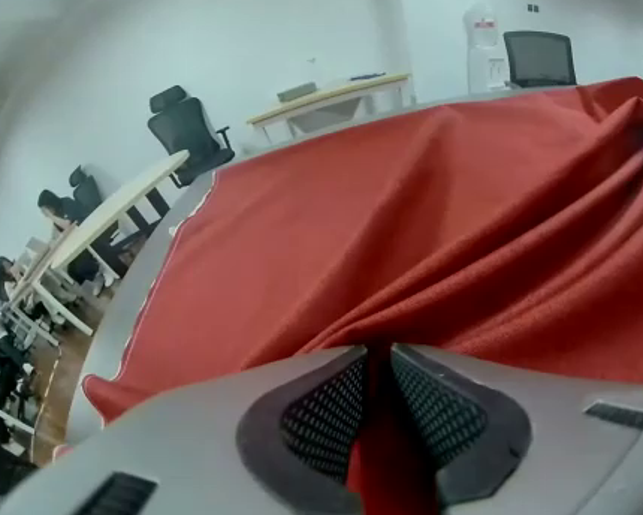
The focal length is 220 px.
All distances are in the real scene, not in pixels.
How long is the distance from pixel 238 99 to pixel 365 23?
135.2 cm

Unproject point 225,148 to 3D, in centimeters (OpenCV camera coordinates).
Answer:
(-91.9, -94.9, 194.0)

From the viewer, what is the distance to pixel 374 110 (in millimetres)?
1947

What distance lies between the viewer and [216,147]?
200.0cm

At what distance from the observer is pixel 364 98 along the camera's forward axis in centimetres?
186.7

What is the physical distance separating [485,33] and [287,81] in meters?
2.007

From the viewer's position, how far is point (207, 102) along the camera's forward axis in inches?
71.76

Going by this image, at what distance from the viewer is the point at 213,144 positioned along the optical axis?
6.488ft

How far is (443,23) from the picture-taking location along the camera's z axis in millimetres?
1193

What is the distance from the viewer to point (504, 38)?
67.6 centimetres

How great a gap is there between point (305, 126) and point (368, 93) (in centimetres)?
112.4

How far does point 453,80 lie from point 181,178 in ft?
8.914

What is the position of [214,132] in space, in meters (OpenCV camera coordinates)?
(-1.076, -1.139, 1.972)

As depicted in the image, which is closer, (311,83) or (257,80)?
(311,83)

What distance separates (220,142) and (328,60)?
4.143 feet

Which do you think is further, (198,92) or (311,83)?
(198,92)

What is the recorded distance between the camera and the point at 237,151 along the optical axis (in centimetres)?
220.0

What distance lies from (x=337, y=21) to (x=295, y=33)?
1.250 feet

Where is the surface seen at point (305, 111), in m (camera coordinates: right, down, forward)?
(-0.127, -0.828, 1.168)

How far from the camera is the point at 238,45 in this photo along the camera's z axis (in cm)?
148.9

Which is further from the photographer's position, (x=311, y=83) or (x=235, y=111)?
(x=235, y=111)
